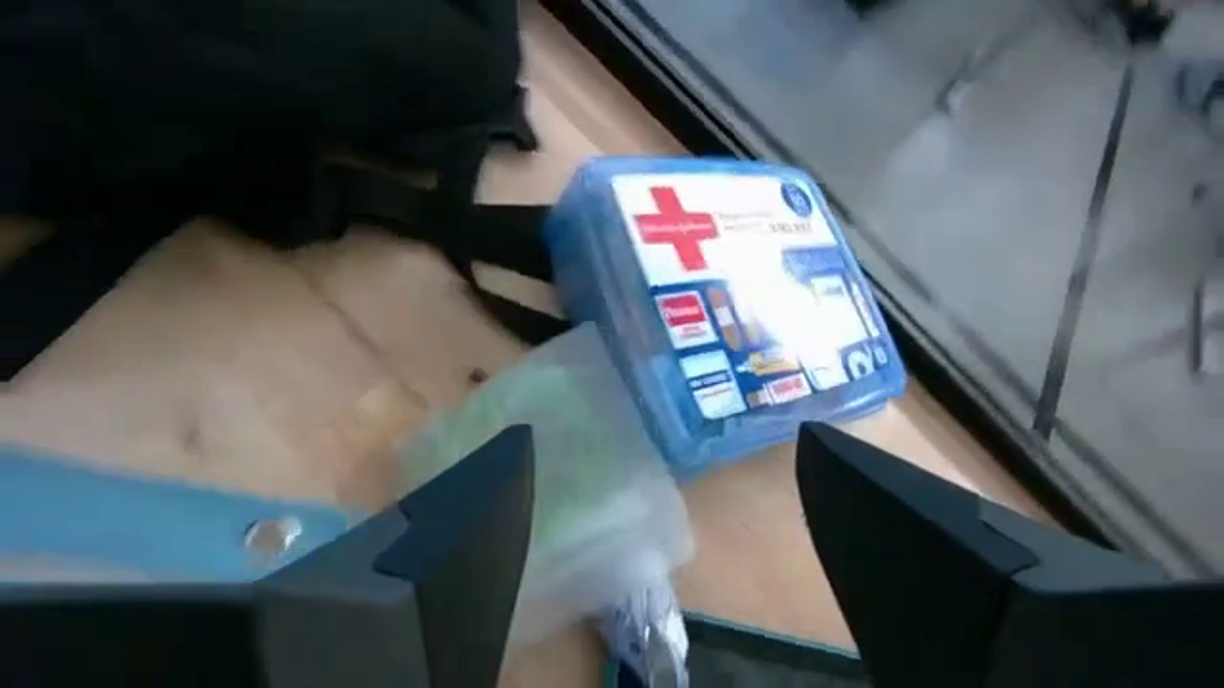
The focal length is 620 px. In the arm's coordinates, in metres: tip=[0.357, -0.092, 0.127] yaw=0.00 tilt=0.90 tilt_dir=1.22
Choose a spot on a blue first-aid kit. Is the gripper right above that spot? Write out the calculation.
Blue first-aid kit: pixel (737, 304)
Going straight down, the gripper lands at: (489, 556)
Offset right in the image ~ 0.083 m
Offset up in the image ~ 0.098 m
Image right, in the arm's axes = (cos(yaw), sin(yaw)) = (cos(0.00), sin(0.00)) = (1.000, 0.000)
Image up, in the arm's axes = (-sin(yaw), cos(yaw)) = (0.000, 1.000)
Move = offset right * image right + offset up * image up = 0.083 * (1.000, 0.000) + 0.098 * (0.000, 1.000) = (0.083, 0.098) m
Goal = tip + move = (0.357, -0.092) + (0.083, 0.098) = (0.440, 0.006) m
Distance to move = sqrt(0.083**2 + 0.098**2) = 0.128 m
Lined up (within 0.02 m)? 0.128 >= 0.02, so no
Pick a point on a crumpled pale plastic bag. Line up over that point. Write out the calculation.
Crumpled pale plastic bag: pixel (555, 459)
Going straight down, the gripper lands at: (489, 556)
Offset right in the image ~ 0.018 m
Offset up in the image ~ 0.034 m
Image right, in the arm's axes = (cos(yaw), sin(yaw)) = (cos(0.00), sin(0.00)) = (1.000, 0.000)
Image up, in the arm's axes = (-sin(yaw), cos(yaw)) = (0.000, 1.000)
Move = offset right * image right + offset up * image up = 0.018 * (1.000, 0.000) + 0.034 * (0.000, 1.000) = (0.018, 0.034) m
Goal = tip + move = (0.357, -0.092) + (0.018, 0.034) = (0.375, -0.058) m
Distance to move = sqrt(0.018**2 + 0.034**2) = 0.038 m
Lined up before the move (within 0.02 m)? 0.038 >= 0.02, so no
